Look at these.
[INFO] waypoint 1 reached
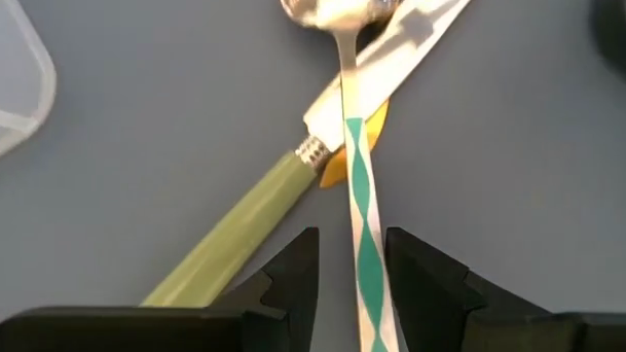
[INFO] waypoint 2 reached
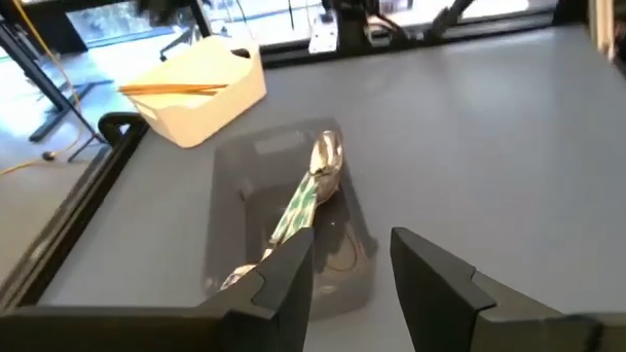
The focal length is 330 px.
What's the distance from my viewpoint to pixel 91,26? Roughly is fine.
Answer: 325 centimetres
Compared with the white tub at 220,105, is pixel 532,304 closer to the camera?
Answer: yes
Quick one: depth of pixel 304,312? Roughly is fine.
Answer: 8 centimetres
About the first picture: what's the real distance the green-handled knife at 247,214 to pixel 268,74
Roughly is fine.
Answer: 5 centimetres
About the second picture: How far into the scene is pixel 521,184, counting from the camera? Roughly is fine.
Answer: 36 centimetres
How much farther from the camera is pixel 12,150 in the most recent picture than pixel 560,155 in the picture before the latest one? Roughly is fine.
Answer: 232 centimetres
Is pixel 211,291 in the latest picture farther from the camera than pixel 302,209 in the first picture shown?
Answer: yes
